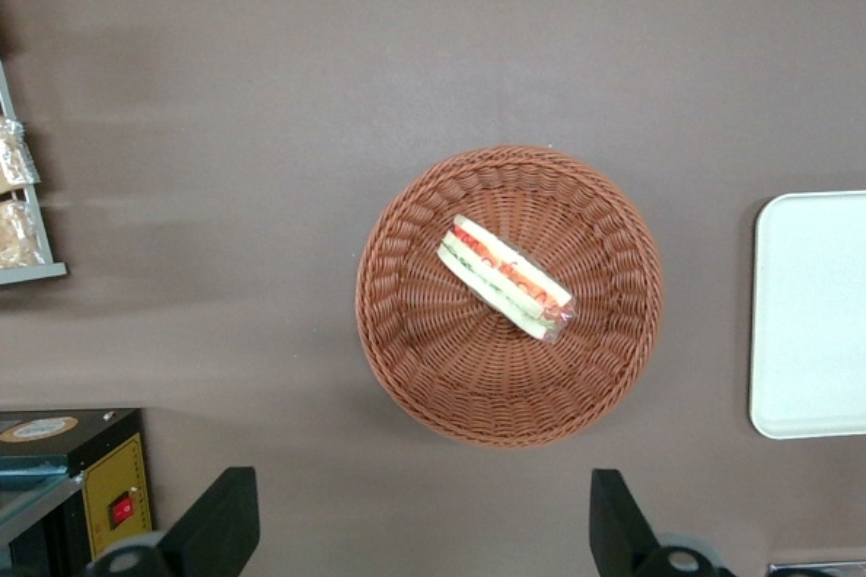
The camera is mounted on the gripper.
Gripper aimed at the basket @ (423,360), within 4 centimeters? (yes/no) No
How far does the sandwich sit from the gripper fingertips? It measures 34 centimeters.
